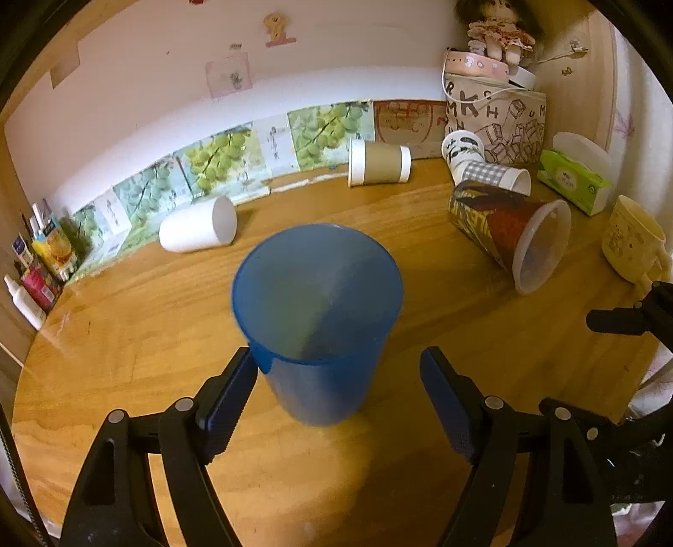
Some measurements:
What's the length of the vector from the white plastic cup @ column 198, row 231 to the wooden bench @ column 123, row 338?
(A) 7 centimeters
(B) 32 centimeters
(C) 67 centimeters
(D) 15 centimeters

(D) 15 centimeters

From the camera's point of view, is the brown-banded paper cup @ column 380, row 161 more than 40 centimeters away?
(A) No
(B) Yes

(A) No

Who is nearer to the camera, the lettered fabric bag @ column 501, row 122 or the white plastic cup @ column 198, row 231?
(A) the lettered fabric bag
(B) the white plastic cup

(B) the white plastic cup

